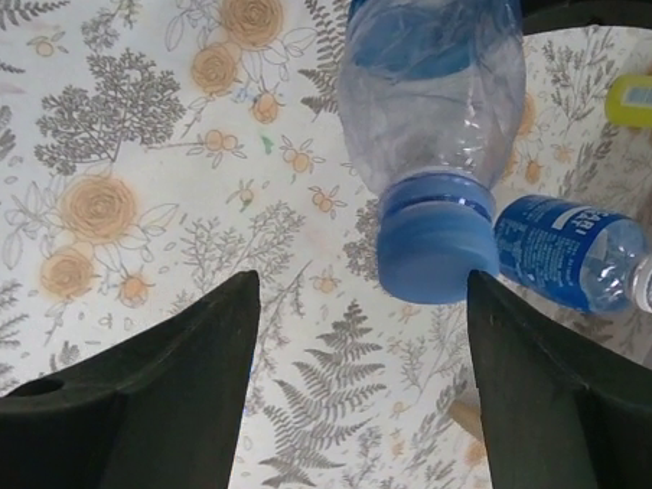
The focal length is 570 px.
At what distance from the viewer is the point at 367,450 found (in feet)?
1.59

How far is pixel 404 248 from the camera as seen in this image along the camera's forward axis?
0.14m

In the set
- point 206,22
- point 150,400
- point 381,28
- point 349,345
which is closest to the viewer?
point 150,400

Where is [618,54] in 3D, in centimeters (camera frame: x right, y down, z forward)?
(26.9, -17.5, 49.2)

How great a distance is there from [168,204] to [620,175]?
17.05 inches

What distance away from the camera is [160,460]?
83 millimetres

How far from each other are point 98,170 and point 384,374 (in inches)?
10.62

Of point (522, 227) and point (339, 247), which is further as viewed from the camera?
point (339, 247)

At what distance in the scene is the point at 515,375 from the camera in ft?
0.32

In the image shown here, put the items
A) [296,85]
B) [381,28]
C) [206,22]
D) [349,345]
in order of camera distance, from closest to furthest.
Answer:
1. [381,28]
2. [206,22]
3. [296,85]
4. [349,345]

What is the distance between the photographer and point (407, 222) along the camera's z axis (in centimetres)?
14.6

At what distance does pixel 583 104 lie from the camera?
0.49 metres

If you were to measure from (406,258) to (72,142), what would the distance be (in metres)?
0.24

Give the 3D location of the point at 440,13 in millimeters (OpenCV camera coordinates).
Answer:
(37, -75, 177)

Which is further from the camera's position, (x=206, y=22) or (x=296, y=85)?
(x=296, y=85)

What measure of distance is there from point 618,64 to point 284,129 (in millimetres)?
334

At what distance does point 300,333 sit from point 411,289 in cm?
27.6

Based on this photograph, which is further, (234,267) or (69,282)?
(234,267)

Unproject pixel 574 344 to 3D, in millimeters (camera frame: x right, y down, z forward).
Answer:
(42, 17, 93)

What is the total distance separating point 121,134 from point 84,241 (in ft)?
0.21

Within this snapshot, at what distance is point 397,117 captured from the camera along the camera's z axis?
0.17m

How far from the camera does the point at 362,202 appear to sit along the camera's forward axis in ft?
1.36

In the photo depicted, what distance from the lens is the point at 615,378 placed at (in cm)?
7.7
